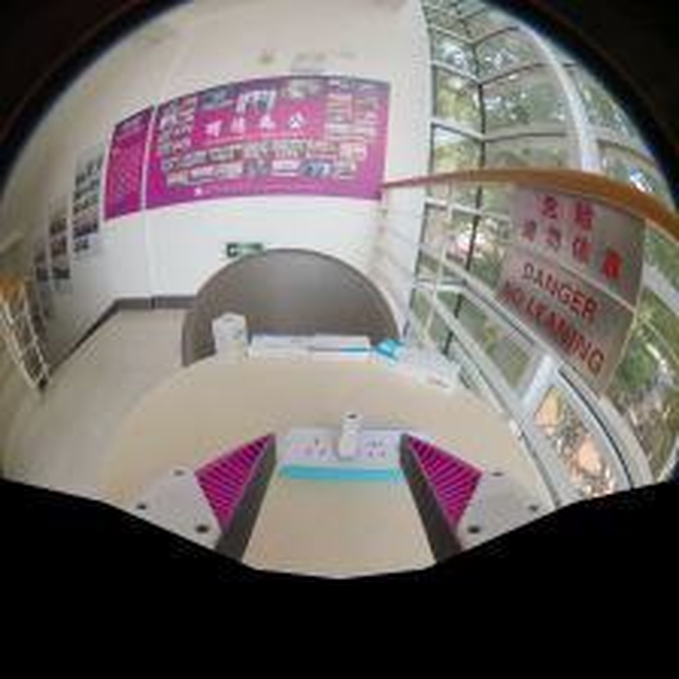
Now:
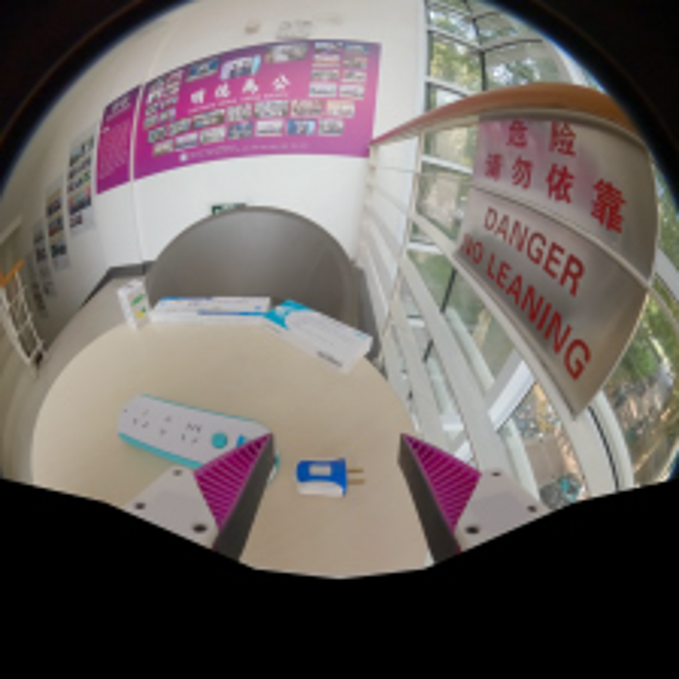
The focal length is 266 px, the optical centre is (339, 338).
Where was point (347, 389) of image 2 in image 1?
[455, 403]
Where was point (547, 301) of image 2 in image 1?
[574, 329]
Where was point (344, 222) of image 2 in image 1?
[356, 264]
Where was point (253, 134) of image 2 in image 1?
[269, 173]
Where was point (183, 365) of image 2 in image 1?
[314, 395]
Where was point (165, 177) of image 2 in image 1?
[179, 210]
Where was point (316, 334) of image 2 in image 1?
[422, 365]
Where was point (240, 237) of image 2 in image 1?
[283, 278]
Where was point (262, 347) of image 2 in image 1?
[378, 377]
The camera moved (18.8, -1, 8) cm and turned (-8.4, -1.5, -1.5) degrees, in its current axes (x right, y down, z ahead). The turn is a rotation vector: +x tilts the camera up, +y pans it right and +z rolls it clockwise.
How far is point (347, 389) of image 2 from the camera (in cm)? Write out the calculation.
Match in image 1: (455, 403)
Lens distortion: too large to triangulate
Depth: about 32.3 cm
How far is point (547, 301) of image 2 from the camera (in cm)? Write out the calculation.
Match in image 1: (574, 329)
Lens distortion: too large to triangulate
Depth: about 23.4 cm
